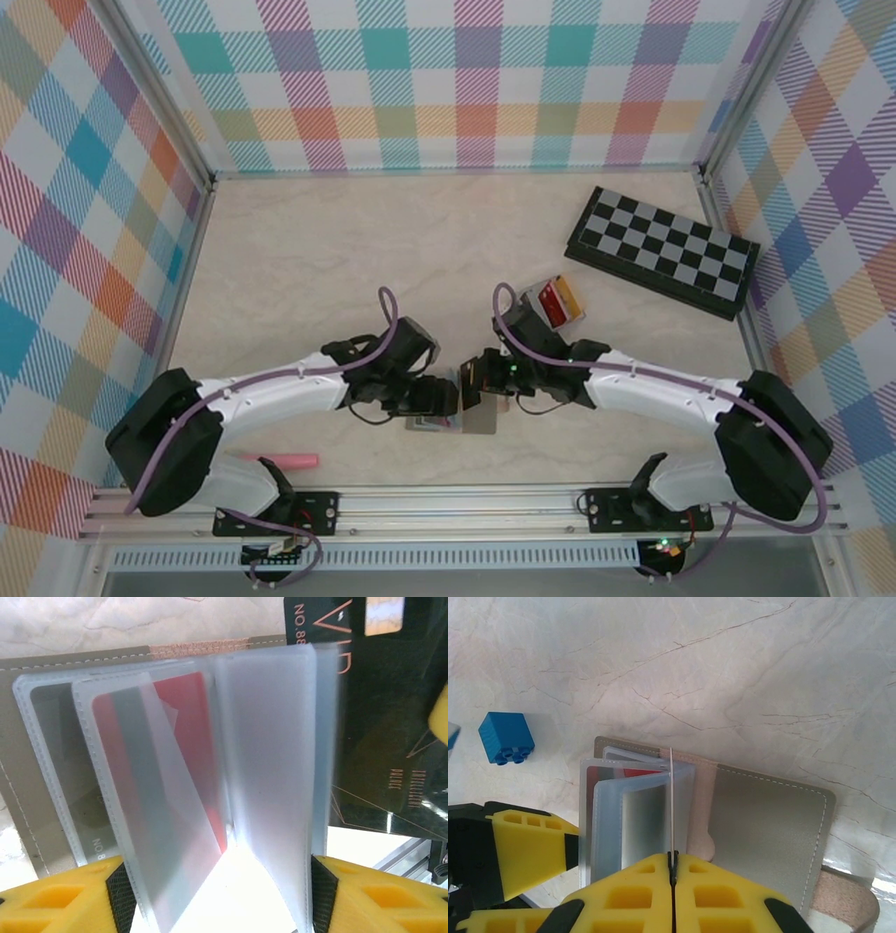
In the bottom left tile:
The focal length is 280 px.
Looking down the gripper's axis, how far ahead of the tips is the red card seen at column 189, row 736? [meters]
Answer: Around 0.03 meters.
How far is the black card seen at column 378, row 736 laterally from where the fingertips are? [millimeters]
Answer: 51 millimeters right.
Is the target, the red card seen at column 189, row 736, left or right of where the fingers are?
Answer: Left.
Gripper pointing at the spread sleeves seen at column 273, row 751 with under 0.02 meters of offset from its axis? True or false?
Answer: False.
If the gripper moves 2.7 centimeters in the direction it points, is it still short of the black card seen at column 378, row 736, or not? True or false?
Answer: False.
